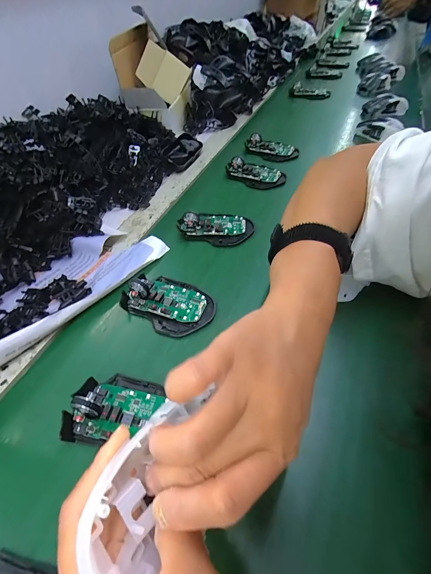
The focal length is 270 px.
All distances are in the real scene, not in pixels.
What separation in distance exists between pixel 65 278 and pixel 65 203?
0.15 m

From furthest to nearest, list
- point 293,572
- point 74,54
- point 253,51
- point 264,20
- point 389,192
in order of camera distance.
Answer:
point 264,20
point 74,54
point 253,51
point 389,192
point 293,572

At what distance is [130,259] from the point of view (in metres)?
0.40

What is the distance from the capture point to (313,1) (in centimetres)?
174.6

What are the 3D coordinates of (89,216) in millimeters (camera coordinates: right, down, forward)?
(-206, -115, 446)

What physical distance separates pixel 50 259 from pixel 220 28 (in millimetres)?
969

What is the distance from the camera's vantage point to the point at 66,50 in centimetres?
106.4

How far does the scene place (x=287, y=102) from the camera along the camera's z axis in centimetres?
82.3

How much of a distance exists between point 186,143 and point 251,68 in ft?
1.73

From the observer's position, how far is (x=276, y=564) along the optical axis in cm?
20.1

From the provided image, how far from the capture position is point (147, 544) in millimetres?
137

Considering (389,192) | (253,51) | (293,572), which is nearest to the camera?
(293,572)

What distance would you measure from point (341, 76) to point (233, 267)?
42.07 inches

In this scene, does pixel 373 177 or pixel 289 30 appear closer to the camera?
pixel 373 177

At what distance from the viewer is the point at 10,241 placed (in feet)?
1.29

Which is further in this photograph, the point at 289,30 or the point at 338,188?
the point at 289,30

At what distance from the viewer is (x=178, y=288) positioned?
13.69 inches

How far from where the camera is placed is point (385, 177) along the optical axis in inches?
9.44

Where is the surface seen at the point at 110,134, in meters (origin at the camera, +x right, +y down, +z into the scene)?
(-0.208, -0.304, 0.545)

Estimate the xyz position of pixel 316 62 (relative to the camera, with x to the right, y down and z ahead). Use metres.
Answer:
(0.403, -0.897, 1.096)

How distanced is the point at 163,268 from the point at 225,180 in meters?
0.26

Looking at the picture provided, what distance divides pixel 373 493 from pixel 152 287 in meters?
0.29
